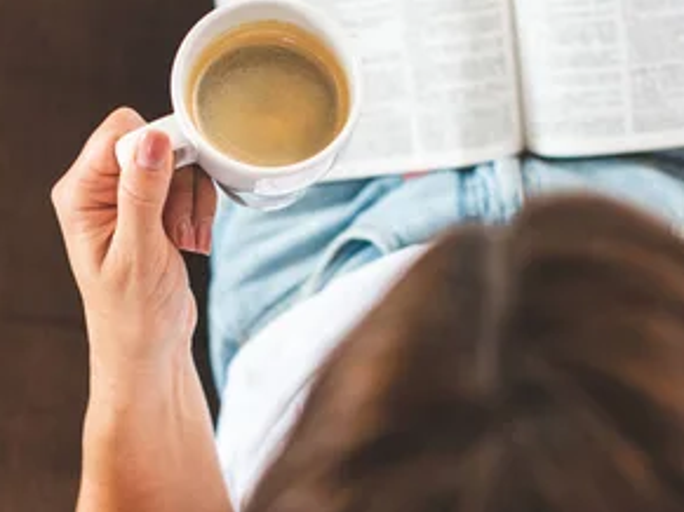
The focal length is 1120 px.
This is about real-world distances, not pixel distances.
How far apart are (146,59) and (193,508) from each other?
1.23ft

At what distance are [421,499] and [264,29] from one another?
0.33m

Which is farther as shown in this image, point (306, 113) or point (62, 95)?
point (62, 95)

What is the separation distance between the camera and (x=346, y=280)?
2.51 ft

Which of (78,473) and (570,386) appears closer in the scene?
(570,386)

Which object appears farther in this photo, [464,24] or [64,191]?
[464,24]

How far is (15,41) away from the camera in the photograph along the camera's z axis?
881 millimetres

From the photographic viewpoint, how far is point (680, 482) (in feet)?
1.22

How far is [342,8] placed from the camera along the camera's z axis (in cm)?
82

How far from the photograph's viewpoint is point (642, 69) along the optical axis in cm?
83

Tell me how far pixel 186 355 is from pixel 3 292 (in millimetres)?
223

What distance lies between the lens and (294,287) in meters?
0.82

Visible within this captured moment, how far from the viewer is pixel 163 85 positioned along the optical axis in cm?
89

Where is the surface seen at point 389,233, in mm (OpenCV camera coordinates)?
(33, -16, 795)

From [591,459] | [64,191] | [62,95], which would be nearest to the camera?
[591,459]

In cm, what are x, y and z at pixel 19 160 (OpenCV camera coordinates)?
(-25, -7, 87)

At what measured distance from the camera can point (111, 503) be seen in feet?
2.23

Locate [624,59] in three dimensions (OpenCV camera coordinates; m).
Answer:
(0.20, -0.14, 0.82)

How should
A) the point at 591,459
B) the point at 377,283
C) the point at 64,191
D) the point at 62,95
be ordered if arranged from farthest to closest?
1. the point at 62,95
2. the point at 377,283
3. the point at 64,191
4. the point at 591,459

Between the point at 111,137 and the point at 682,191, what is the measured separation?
43cm

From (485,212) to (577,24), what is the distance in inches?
6.0

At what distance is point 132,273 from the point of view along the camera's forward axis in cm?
62
